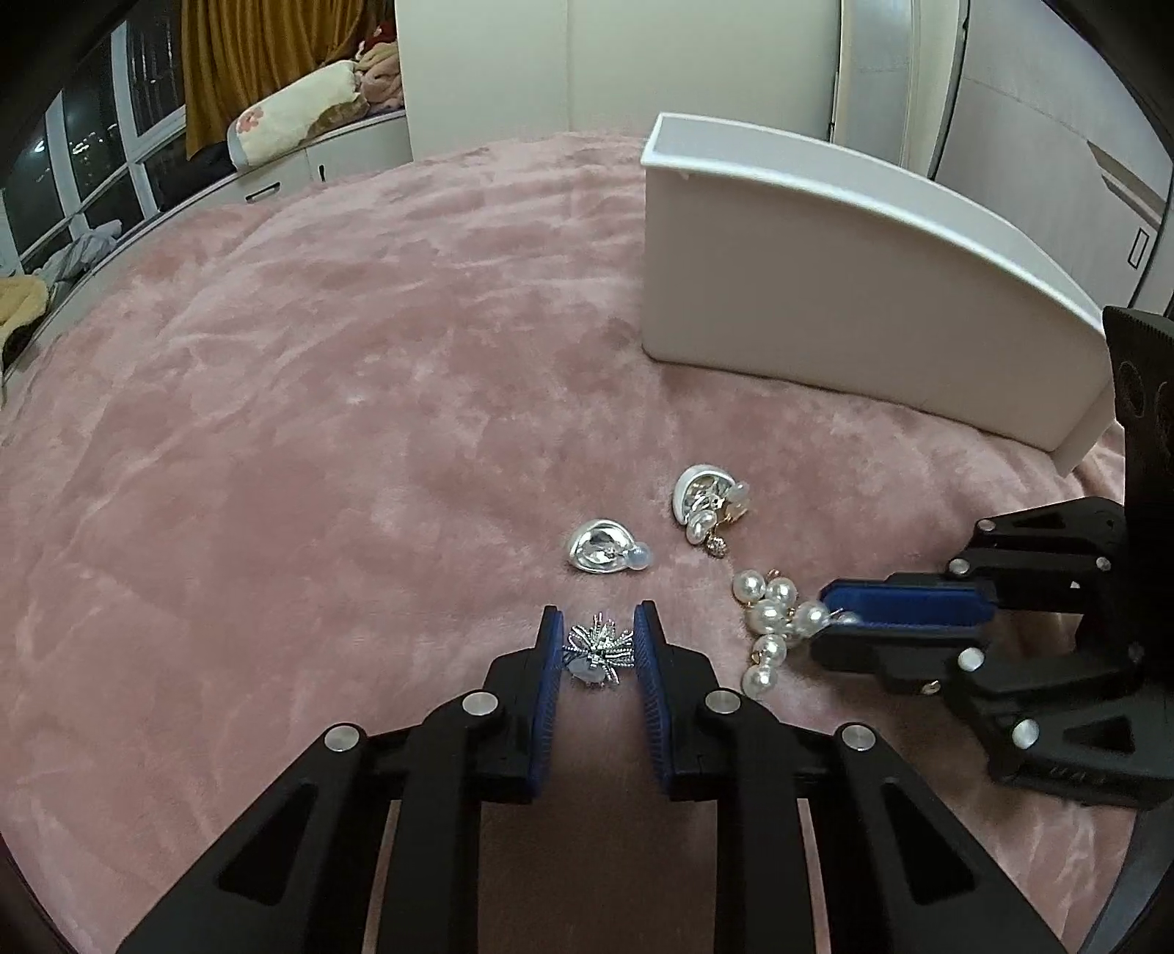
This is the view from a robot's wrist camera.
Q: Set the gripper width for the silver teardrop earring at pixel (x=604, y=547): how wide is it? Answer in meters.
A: Approximately 0.018 m
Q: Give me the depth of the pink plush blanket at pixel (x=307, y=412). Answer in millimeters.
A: Approximately 172 mm
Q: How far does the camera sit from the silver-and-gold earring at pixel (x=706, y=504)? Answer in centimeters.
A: Approximately 15.5 cm
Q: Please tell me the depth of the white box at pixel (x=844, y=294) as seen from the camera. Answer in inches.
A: Approximately 5.7 in
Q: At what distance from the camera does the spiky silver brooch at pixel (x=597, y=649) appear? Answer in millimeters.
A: Approximately 126 mm
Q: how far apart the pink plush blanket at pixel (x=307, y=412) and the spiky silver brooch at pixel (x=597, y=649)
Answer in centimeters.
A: Approximately 16.2 cm
